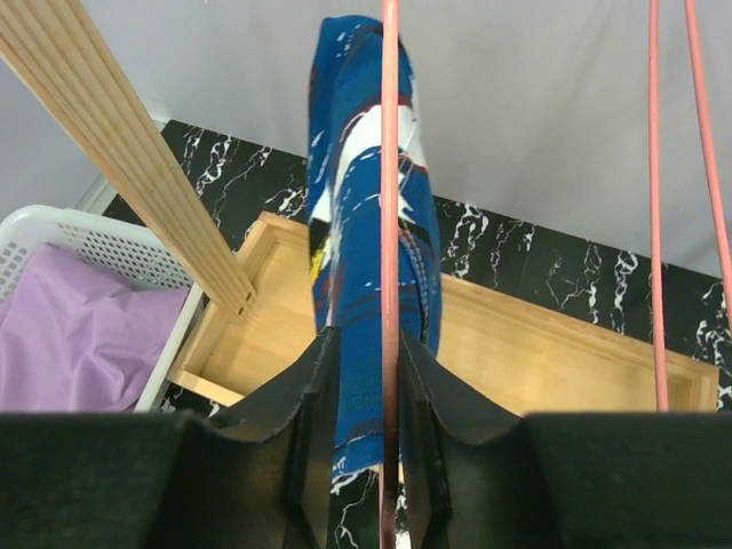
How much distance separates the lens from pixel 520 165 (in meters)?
0.542

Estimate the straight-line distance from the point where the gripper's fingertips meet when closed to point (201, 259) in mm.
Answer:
318

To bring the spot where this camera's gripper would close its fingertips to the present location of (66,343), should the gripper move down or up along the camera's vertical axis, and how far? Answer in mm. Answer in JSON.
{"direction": "down", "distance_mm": 50}

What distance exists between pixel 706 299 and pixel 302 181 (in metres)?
0.576

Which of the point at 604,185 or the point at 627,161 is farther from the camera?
the point at 604,185

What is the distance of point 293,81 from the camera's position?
550mm

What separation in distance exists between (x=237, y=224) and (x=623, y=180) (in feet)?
1.631

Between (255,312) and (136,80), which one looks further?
(136,80)

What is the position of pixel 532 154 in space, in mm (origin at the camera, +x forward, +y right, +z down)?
(520, 189, -145)

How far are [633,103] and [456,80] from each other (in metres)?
0.169

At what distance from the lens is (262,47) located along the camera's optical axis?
1.699 ft

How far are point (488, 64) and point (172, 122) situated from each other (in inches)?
20.67

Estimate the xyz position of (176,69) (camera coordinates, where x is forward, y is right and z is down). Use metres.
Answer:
(0.610, -0.267, -0.289)

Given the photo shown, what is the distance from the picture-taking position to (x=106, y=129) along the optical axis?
0.265 metres

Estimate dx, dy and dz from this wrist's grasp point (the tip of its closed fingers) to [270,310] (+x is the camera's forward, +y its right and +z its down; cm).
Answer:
(42.7, -12.7, 2.1)

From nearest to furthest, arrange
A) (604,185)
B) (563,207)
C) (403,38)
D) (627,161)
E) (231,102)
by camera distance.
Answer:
1. (403,38)
2. (627,161)
3. (604,185)
4. (563,207)
5. (231,102)

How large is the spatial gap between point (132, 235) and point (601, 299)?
1.923 feet

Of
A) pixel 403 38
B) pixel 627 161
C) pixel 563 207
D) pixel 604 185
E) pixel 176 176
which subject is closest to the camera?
pixel 176 176

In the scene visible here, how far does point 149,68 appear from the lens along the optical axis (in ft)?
2.066

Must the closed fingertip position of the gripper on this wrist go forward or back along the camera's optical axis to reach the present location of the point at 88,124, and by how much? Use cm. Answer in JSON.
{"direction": "forward", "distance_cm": 10.3}

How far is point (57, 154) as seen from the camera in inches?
25.54

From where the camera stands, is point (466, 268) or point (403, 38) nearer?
point (403, 38)

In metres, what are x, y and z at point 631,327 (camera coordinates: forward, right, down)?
(0.566, 0.333, 0.061)

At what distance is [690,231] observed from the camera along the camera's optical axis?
0.538m

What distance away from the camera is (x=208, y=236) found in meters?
0.419

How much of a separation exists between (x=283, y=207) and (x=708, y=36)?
50.2 centimetres

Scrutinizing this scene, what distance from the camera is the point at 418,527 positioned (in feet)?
0.301
